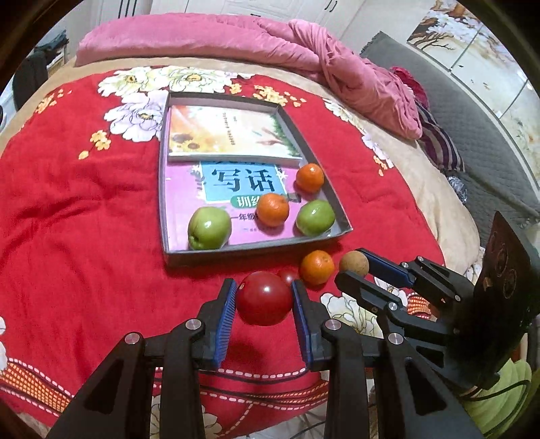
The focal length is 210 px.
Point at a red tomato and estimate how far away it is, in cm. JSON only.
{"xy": [264, 298], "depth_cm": 10.3}
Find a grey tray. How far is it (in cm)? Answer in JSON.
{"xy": [256, 248], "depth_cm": 19.8}
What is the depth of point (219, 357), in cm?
6.9
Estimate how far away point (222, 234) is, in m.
0.19
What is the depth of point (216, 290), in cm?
19.6
